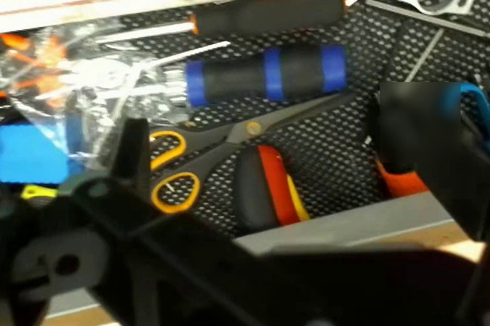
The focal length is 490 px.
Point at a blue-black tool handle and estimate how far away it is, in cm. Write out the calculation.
Position in the image: (248, 75)
Endpoints: (184, 80), (348, 68)
Span in pixels = √((348 - 184)² + (80 - 68)²) = 164 px
Physical span ≈ 12.4 cm
Distance from the camera = focal length × physical span / span in pixels = 490 × 12.4 / 164 = 37.0 cm
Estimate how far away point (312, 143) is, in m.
0.41
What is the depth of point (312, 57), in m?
0.36
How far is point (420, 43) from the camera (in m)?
0.37
